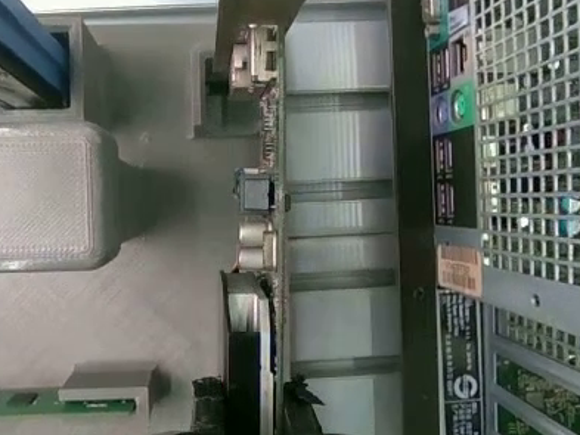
camera to the surface at [511, 420] distance pls

236 millimetres

Is it the case that the gpu located at [256, 288] is closer to the camera than the holder tray located at [146, 319]?

Yes

Okay, the surface at [530, 136] versus the surface at [109, 31]: which one's closer to the camera?

The surface at [530, 136]

Can you tell how far the surface at [67, 400] is from the camera?

222 millimetres

Which is farther out, the surface at [545, 295] or the surface at [192, 167]?

The surface at [192, 167]

Tell me how far into the scene the surface at [363, 52] sits, measured from the camera.

265 millimetres

